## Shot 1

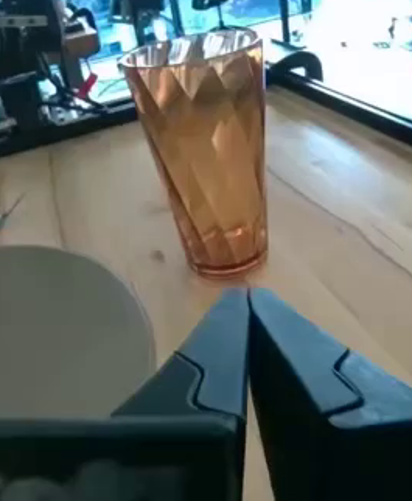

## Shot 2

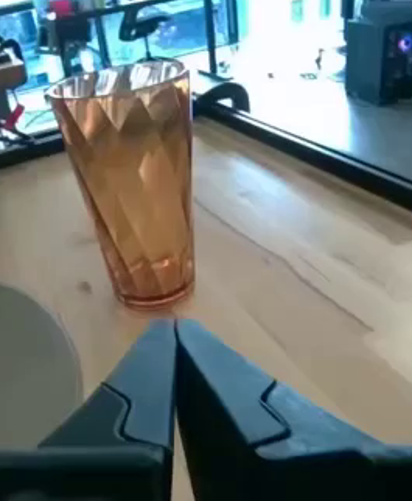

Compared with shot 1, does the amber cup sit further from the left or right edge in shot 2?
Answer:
right
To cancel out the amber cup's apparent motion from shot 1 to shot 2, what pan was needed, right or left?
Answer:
left
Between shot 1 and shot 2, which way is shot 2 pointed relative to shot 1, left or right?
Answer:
right
